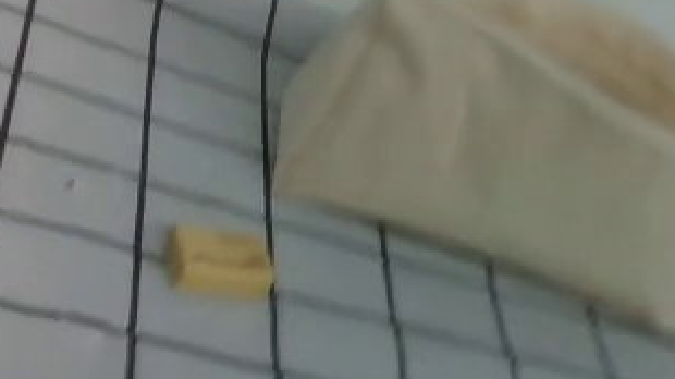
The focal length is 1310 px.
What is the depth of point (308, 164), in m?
0.493
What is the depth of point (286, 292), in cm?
46.0
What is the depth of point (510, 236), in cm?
50.7
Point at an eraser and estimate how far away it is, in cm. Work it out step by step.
Location: (212, 262)
Opposite edges: (168, 255), (270, 269)
Span in the image = sqrt((270 - 168)^2 + (269 - 255)^2) = 103 px
Actual span: about 3.4 cm
Depth = focal length * actual span / span in the image = 1310 * 3.4 / 103 = 43.2 cm
